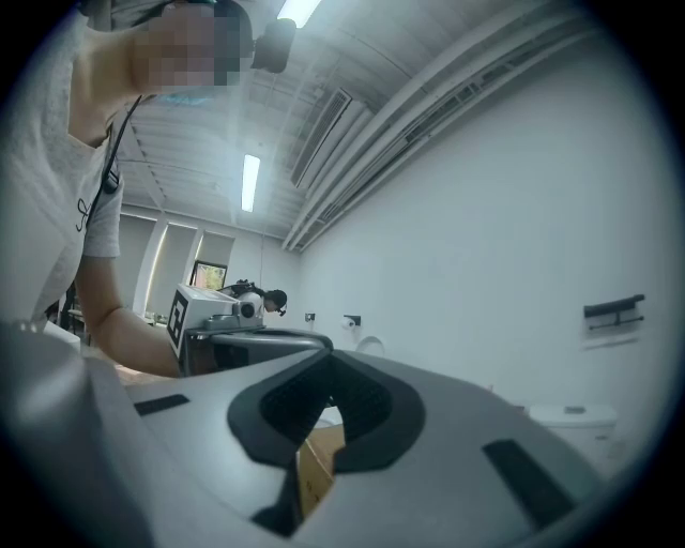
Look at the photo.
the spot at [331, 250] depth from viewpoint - 89.9 in
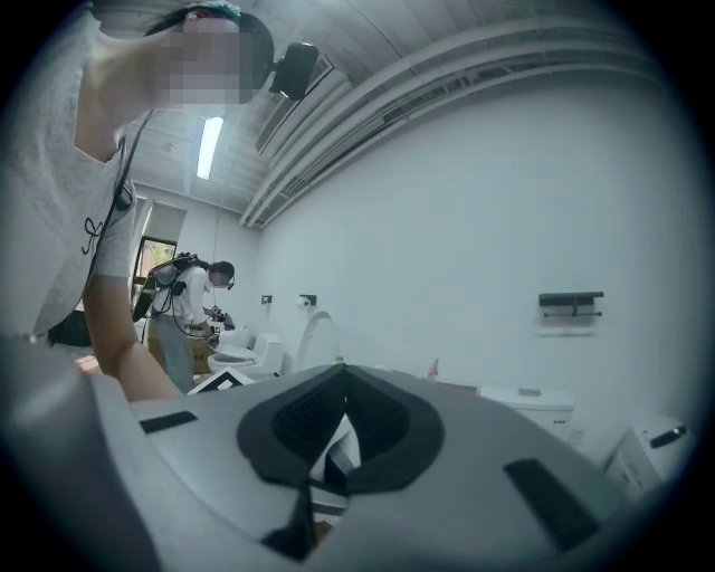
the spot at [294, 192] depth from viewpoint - 83.0 in
